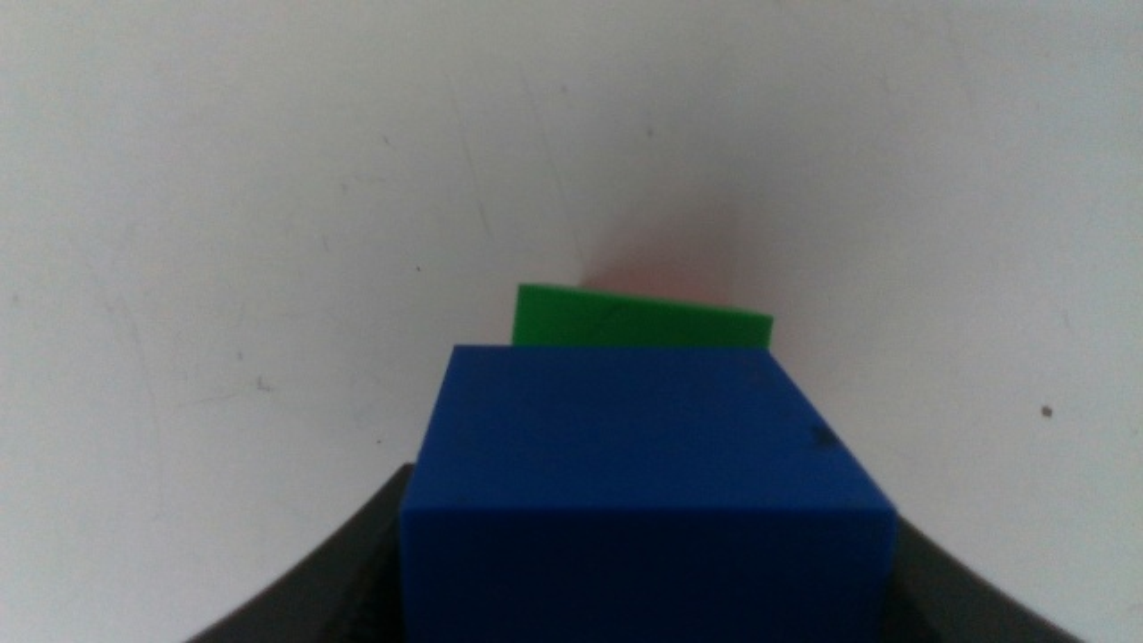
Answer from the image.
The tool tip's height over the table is 14 centimetres.
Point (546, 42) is 0 centimetres above the table.
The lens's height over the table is 26 centimetres.
